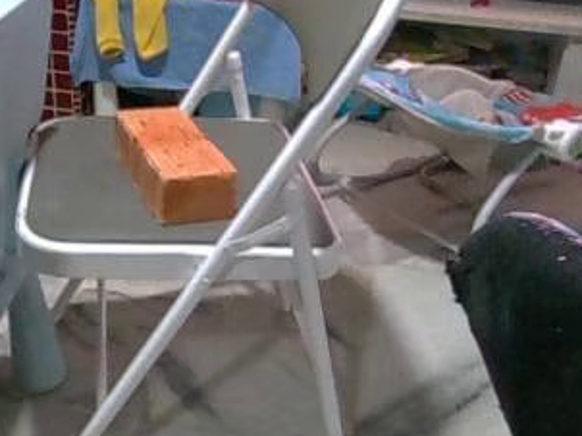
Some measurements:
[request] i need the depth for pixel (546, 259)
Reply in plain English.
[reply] Around 90 mm.
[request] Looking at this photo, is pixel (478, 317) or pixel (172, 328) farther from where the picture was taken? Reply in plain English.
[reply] Pixel (172, 328) lies farther out.
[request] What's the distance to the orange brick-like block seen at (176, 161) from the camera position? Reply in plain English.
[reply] Estimated at 874 mm.
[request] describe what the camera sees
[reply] An orange brick-like block sits on the grey seat of a white-framed folding chair, with a blue cloth and something yellow hanging behind it, a fabric-covered seat to the right and a dark rounded shape at the lower right.
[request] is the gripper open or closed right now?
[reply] Can't tell, no clear view of the gripper's jaws in this shot.
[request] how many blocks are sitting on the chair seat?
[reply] Just one
